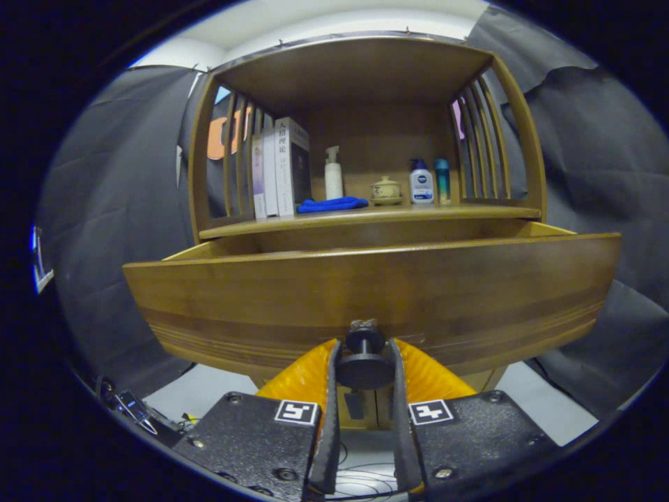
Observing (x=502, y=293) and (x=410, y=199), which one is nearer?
(x=502, y=293)

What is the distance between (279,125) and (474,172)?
1.553 feet

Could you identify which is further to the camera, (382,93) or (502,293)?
(382,93)

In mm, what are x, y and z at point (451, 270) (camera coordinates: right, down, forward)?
(73, 14, 128)

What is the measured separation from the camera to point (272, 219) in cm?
32.7

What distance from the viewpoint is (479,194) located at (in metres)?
0.42

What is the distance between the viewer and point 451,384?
73 millimetres

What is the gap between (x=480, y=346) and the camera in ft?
0.45

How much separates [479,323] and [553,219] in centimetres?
85.9

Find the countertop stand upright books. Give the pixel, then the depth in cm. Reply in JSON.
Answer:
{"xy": [279, 171], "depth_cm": 45.5}

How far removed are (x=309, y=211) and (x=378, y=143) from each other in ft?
0.99

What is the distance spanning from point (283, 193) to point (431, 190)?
365 millimetres

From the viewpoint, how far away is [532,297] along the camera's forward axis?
12.2 centimetres

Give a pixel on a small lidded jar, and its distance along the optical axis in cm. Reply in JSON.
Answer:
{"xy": [385, 189], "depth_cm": 50.6}

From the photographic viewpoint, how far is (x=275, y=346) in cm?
16.4

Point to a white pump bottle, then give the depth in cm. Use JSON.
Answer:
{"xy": [333, 174], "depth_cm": 55.2}

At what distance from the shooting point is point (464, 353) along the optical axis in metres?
0.14

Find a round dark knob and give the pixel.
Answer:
[364,359]

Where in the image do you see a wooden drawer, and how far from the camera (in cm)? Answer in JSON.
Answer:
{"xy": [370, 293], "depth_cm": 14.0}

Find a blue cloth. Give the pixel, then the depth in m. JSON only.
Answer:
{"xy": [332, 204], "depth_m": 0.476}

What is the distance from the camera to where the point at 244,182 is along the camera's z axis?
0.45 m

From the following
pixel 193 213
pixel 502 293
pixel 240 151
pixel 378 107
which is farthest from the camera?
pixel 378 107

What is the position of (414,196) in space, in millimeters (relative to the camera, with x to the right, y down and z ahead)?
(200, -163, 534)
